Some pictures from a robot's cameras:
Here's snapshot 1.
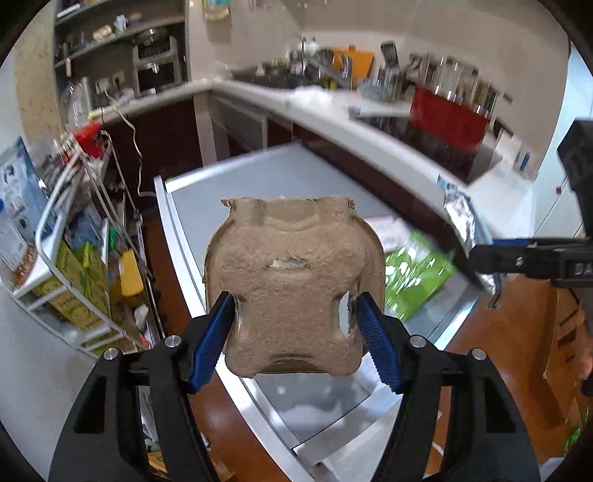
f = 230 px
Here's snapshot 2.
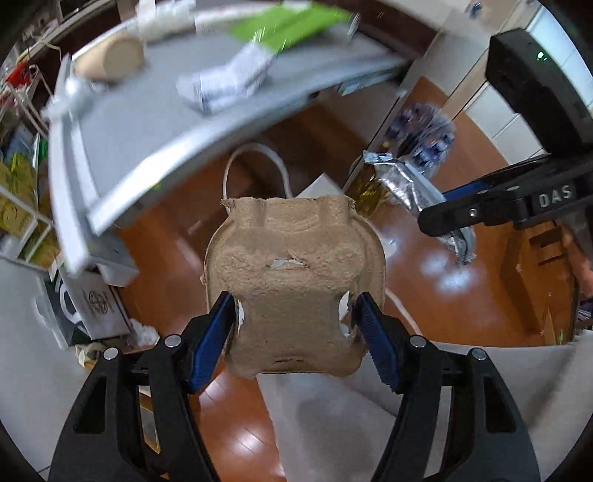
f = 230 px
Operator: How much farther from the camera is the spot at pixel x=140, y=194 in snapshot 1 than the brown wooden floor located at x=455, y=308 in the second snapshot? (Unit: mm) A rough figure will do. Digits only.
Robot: 261
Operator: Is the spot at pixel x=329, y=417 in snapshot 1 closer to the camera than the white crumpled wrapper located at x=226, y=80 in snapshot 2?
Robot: no
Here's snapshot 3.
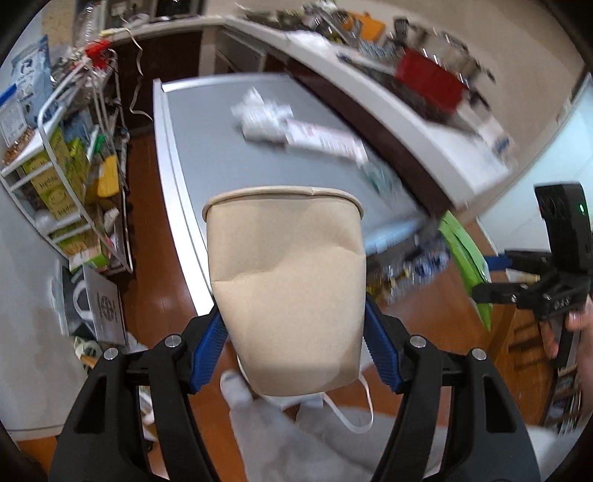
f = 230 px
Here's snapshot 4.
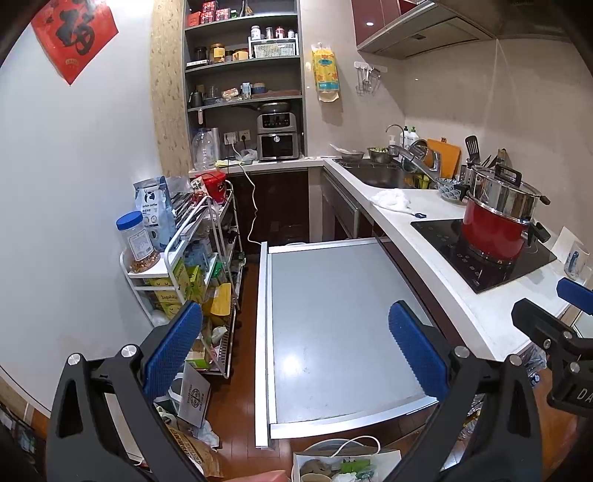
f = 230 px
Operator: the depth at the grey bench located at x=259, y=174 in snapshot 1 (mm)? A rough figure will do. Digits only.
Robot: 473
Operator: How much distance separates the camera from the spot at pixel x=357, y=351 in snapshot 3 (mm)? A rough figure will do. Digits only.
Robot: 92
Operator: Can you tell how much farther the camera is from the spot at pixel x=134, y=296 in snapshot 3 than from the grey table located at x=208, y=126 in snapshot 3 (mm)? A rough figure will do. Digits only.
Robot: 435
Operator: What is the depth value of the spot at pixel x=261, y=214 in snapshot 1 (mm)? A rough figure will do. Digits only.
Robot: 122
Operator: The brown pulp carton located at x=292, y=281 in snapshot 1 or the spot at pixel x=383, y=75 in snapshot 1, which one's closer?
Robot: brown pulp carton located at x=292, y=281 in snapshot 1
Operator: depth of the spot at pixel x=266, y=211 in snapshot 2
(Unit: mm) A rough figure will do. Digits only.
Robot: 126
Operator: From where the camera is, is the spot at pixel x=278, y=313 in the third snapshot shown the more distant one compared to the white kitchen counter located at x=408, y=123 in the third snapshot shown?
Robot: no
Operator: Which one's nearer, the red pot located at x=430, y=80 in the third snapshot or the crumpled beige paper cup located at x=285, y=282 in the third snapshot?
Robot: crumpled beige paper cup
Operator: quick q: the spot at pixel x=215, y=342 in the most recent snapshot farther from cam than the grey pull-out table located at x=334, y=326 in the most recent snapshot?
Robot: yes
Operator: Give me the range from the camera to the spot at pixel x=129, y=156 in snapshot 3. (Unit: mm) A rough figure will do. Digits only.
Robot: 1110
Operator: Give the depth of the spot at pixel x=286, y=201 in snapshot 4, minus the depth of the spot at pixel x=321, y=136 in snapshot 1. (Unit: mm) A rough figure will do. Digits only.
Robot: 1114
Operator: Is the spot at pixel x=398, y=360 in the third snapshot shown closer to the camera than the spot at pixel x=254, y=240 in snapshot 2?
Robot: yes
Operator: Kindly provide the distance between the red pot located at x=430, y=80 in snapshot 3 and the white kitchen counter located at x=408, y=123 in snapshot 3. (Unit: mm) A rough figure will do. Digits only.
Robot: 211
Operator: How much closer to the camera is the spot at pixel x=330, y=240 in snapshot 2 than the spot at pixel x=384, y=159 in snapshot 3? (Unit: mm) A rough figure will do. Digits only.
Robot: 292
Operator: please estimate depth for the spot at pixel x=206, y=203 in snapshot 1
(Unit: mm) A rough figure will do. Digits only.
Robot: 403
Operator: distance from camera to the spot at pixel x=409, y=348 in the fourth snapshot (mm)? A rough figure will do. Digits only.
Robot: 85
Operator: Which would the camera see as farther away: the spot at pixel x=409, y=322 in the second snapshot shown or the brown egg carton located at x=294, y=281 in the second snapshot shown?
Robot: spot at pixel x=409, y=322 in the second snapshot shown
